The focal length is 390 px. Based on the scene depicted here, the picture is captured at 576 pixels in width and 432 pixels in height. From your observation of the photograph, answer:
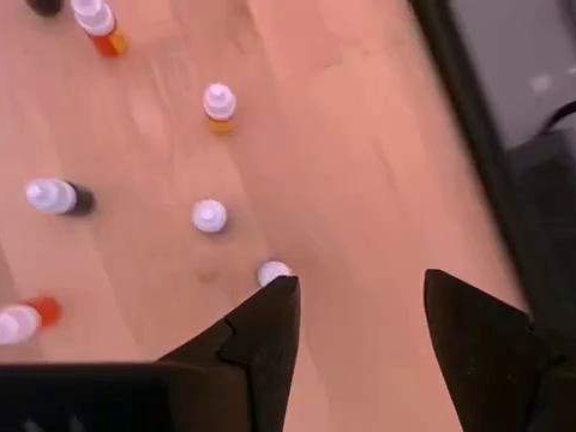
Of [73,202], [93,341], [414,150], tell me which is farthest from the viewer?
[414,150]

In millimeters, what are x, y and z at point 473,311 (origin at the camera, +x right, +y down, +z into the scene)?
(37, 19, 75)

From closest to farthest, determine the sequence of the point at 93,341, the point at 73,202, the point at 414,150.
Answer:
1. the point at 73,202
2. the point at 93,341
3. the point at 414,150

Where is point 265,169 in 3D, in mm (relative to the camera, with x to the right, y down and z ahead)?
(-14, -29, 250)

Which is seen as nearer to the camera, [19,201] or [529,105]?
[19,201]

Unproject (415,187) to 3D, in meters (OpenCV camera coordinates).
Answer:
(0.088, -0.019, 0.260)

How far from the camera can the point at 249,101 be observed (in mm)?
252

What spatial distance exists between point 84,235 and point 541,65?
33.9 centimetres

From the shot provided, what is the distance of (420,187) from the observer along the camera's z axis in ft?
0.853

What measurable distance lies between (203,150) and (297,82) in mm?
76

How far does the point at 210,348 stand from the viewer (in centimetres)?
6.3

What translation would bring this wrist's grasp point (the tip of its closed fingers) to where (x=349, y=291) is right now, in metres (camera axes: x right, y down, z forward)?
(0.019, 0.030, 0.143)

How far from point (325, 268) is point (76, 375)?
21.9cm

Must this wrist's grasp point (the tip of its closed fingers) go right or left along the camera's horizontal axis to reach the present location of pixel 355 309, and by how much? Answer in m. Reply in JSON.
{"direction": "right", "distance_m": 0.023}

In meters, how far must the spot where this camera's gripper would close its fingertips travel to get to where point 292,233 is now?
0.143

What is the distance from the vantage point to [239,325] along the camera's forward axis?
71mm

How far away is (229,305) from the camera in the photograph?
0.242m

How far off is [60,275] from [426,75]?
26.6cm

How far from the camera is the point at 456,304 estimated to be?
8.1 cm

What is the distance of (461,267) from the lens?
0.850 ft

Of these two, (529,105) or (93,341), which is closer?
(93,341)

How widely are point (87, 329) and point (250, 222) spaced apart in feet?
0.365

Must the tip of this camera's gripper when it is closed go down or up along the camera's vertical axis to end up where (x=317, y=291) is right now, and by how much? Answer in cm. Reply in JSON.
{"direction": "down", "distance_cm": 2.9}

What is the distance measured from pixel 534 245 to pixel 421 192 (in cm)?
8.9

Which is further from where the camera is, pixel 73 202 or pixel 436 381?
pixel 436 381

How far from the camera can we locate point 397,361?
25.0cm

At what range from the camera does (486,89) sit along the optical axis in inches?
10.29
